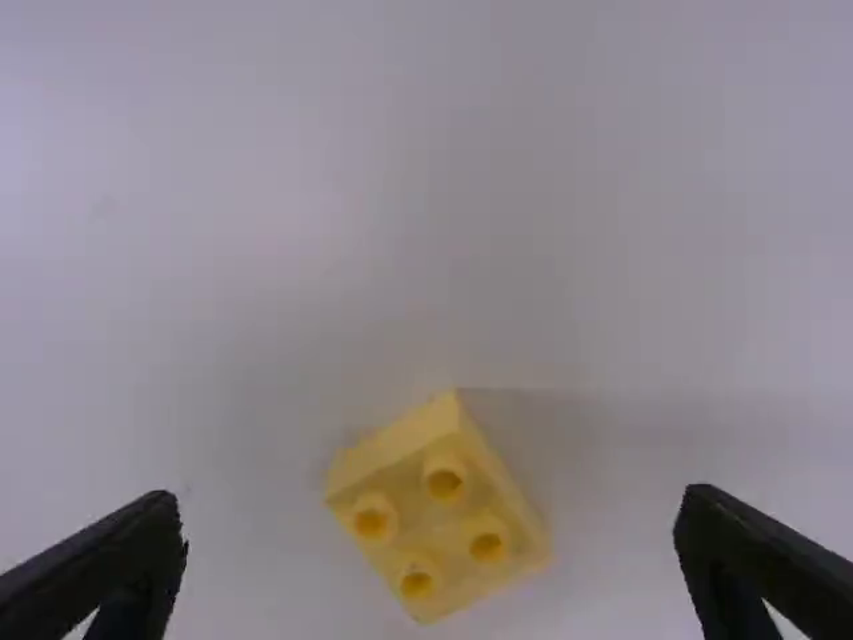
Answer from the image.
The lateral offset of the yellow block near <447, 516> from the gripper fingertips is 0.3 centimeters right.
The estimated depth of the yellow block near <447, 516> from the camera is 10.0 centimeters.
